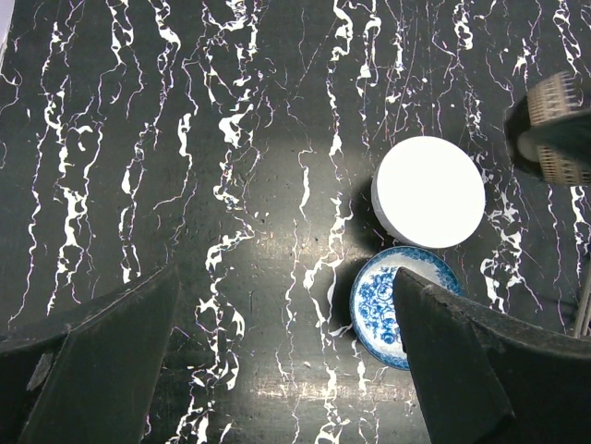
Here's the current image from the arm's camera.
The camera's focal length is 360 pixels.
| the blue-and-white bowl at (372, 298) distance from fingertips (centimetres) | 26 |
